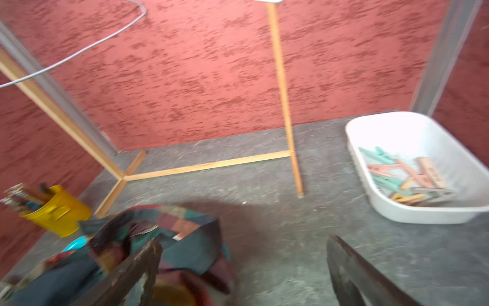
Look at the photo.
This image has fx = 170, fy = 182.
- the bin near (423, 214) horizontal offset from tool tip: 29 cm right
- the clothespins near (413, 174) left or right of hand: right
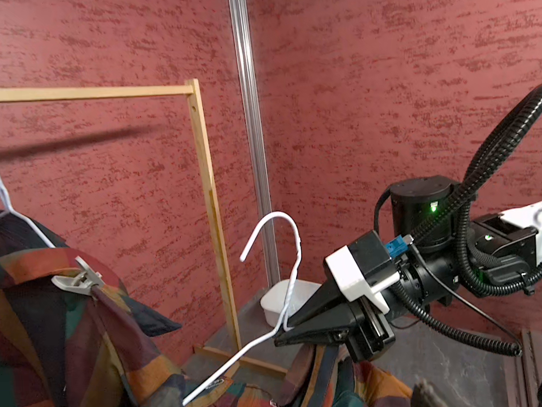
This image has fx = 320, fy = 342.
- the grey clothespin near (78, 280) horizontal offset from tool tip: 18 cm left
